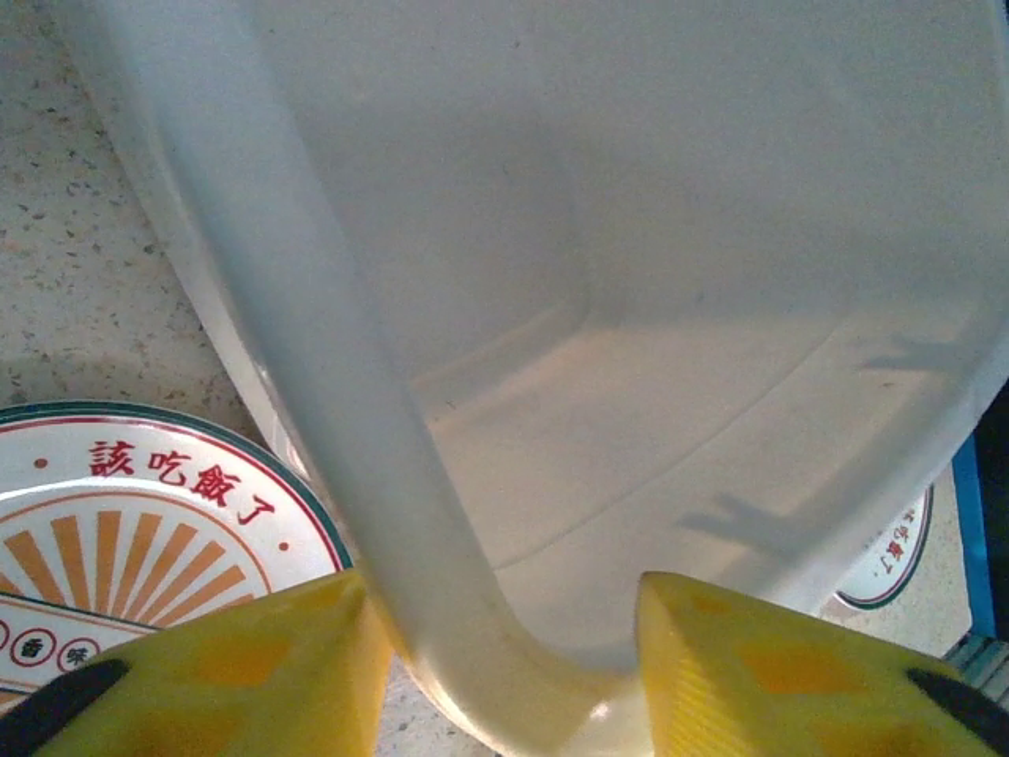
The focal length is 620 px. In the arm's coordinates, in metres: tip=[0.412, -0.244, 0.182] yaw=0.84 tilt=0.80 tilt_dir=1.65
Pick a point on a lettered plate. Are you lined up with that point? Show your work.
Lettered plate: at (148, 519)
Spot straight below the gripper: (267, 497)
Gap right in the picture ≈ -0.037 m
Gap up in the picture ≈ -0.006 m
Picture right, in the arm's axes = (cos(yaw), sin(yaw)) = (cos(0.84), sin(0.84)) = (0.667, 0.745)
Picture up, in the arm's axes = (-sin(yaw), cos(yaw)) = (-0.745, 0.667)
Move = gap right × picture right + gap up × picture up = -0.037 × (0.667, 0.745) + (-0.006) × (-0.745, 0.667) = (-0.020, -0.032) m
Target = tip + move = (0.412, -0.244) + (-0.020, -0.032) = (0.392, -0.276) m
Length of the move = √((-0.020)² + (-0.032)²) = 0.038 m
Lined up (within 0.02 m)? 0.038 ≥ 0.02, so no
